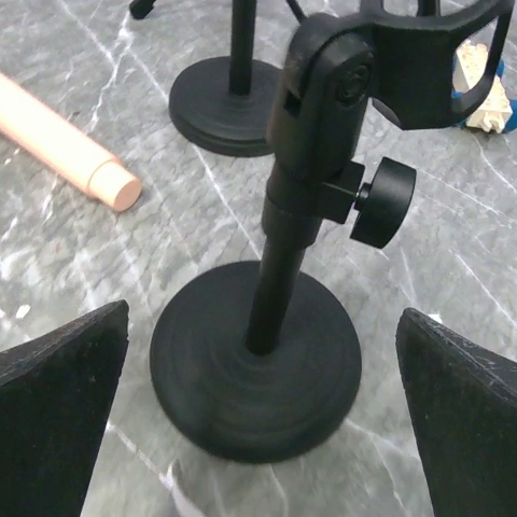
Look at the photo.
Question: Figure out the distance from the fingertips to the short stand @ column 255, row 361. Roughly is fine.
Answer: ~0.10 metres.

